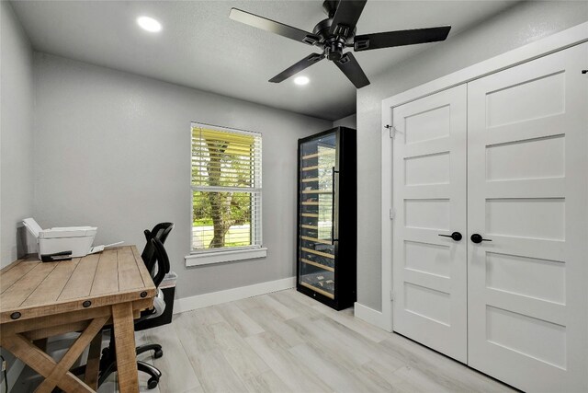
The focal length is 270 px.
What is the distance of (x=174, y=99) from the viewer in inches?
117

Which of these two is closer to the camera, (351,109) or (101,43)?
(101,43)

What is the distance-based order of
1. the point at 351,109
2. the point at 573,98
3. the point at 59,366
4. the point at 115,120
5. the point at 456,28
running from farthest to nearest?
the point at 351,109
the point at 115,120
the point at 456,28
the point at 573,98
the point at 59,366

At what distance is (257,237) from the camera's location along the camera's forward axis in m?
3.58

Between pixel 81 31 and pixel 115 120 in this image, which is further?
pixel 115 120

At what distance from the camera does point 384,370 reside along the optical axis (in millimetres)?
1956

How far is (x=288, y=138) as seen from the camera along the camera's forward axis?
3.82m

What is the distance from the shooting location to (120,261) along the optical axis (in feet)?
6.27

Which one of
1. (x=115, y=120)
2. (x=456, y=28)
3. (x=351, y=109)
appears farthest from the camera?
(x=351, y=109)

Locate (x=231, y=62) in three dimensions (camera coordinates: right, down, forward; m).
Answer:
(-0.58, -1.24, 2.49)

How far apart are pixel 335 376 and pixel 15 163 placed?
2.67m

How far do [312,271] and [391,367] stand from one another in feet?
5.83

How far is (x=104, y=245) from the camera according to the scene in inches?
99.7

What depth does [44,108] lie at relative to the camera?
7.72ft

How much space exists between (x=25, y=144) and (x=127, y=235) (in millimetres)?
1080

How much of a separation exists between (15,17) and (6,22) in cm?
26

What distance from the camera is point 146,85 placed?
9.27 feet

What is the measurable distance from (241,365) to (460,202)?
2.07m

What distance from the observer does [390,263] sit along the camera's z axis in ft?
8.28

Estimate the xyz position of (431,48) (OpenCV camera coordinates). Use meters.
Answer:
(1.15, -1.24, 2.24)

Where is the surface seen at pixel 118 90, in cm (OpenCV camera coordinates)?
(-174, -105, 268)

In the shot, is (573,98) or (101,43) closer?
(573,98)

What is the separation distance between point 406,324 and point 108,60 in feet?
11.9
